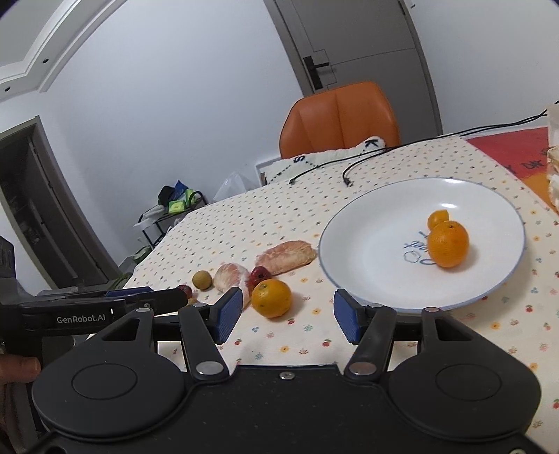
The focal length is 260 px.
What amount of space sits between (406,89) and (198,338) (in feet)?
6.136

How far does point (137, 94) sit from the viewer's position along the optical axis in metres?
1.638

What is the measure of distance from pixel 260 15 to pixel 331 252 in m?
1.799

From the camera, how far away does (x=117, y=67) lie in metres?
1.508

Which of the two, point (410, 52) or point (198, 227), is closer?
point (198, 227)

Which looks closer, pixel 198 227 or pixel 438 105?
pixel 198 227

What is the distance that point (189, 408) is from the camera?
0.042m

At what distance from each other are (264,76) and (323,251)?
167.3 cm

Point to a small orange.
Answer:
(437, 219)

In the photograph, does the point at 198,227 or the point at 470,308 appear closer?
the point at 470,308

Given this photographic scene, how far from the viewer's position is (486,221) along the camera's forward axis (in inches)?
8.47

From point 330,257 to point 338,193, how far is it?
0.722ft

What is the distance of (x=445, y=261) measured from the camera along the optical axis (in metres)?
0.201

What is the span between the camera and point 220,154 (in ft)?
6.121

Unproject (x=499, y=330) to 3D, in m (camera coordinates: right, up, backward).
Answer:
(0.162, -0.076, -0.139)

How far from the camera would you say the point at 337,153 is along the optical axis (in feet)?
2.873

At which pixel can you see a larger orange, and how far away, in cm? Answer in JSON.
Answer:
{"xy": [447, 243], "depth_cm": 19.8}

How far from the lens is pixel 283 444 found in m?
0.035

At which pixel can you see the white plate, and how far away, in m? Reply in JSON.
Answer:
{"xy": [367, 217], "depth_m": 0.303}

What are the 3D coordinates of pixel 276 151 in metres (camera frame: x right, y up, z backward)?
(-0.081, 0.569, -1.806)
